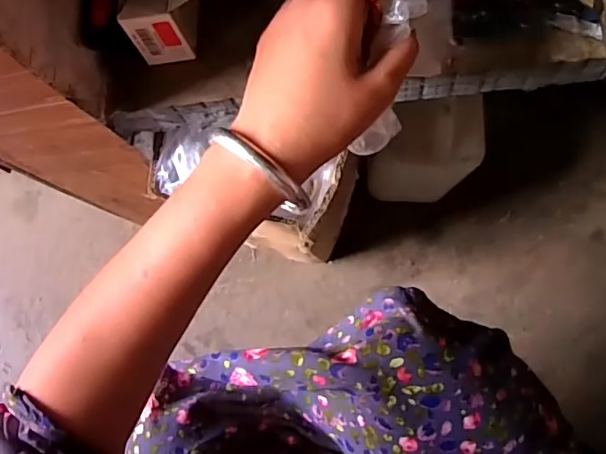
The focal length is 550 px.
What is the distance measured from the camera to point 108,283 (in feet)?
0.96

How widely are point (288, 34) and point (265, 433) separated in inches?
15.54

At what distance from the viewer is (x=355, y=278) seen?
821 mm

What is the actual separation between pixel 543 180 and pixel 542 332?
0.24m

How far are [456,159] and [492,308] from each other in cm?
28.9

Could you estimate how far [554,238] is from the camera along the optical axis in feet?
2.56

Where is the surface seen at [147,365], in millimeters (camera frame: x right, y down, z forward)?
(-89, 81, 300)

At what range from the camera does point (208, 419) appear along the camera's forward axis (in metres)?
0.49

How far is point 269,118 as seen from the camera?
280mm

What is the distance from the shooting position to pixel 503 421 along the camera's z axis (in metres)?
0.41

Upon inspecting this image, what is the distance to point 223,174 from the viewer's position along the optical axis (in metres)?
0.28

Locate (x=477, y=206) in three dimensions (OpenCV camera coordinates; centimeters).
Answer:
(26.5, -2.7, 80.7)

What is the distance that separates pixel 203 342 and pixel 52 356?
22.38 inches

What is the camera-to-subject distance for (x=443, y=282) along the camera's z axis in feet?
2.61

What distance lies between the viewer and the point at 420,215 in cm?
81.7

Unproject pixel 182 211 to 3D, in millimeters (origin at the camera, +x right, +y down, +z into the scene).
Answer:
(-63, -7, 282)
